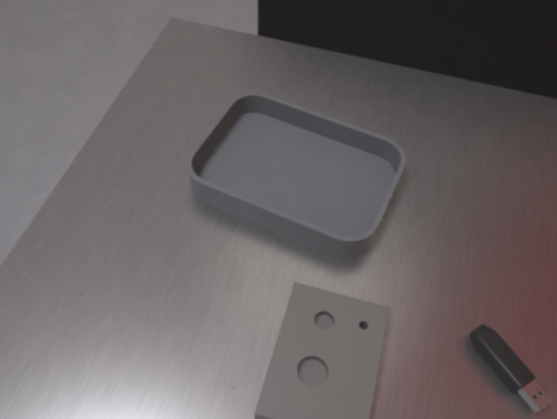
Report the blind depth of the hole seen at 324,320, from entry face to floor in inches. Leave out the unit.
0.2
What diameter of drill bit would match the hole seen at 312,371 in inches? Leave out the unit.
0.6
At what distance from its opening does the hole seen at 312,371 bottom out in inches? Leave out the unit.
0.2
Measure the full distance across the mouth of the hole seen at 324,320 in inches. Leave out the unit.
0.4
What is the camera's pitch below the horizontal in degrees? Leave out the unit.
54
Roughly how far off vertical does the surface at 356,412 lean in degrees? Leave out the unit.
90
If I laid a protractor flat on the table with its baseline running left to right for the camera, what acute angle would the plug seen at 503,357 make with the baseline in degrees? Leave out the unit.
59
